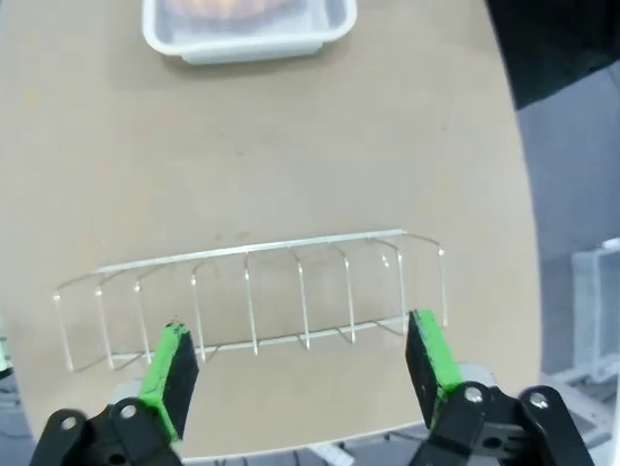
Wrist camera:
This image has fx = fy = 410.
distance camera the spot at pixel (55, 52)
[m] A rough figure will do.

0.38 metres

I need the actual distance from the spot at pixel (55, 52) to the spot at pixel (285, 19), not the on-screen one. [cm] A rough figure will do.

27 centimetres

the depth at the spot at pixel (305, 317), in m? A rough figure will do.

0.39 metres

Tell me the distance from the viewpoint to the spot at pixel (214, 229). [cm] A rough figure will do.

39 centimetres

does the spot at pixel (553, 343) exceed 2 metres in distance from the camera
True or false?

false

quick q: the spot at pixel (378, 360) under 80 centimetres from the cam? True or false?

true

